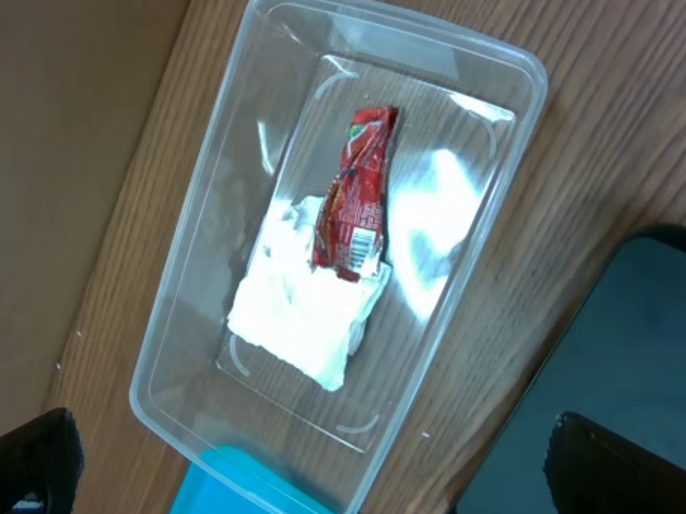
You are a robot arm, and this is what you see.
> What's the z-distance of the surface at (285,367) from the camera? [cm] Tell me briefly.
Maybe 42.1 centimetres.
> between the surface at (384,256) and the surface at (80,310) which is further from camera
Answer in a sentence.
The surface at (80,310), it's more distant.
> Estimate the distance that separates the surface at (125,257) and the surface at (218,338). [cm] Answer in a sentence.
My estimate is 13.2 centimetres.
